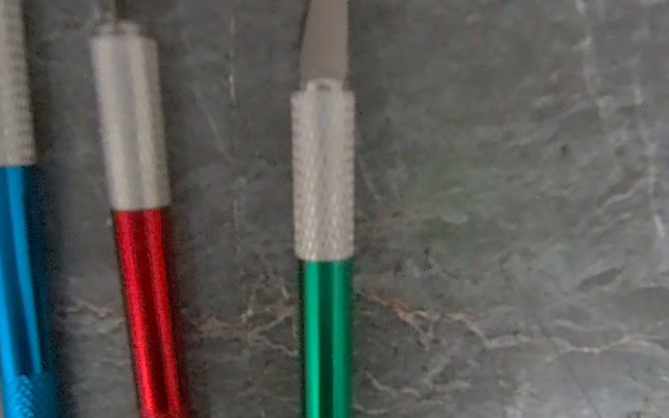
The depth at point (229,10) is 8 centimeters.
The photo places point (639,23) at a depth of 8 centimeters.
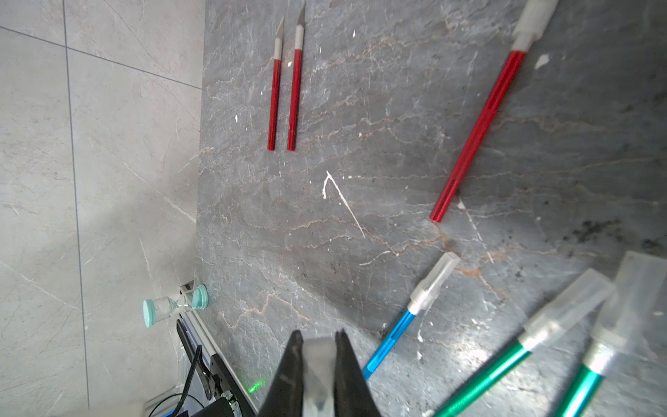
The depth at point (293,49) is 25 centimeters.
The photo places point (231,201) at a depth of 37 centimeters.
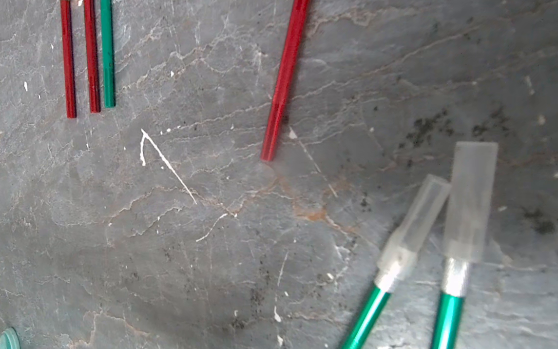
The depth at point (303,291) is 18 centimeters.
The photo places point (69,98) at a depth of 26 centimeters.
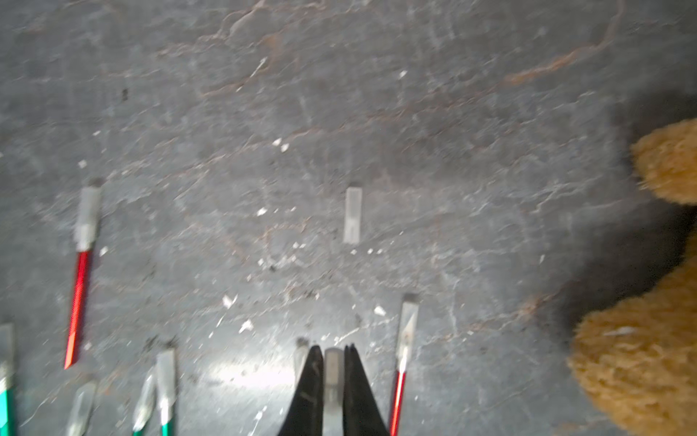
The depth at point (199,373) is 21 centimeters.
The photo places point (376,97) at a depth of 19 centimeters.
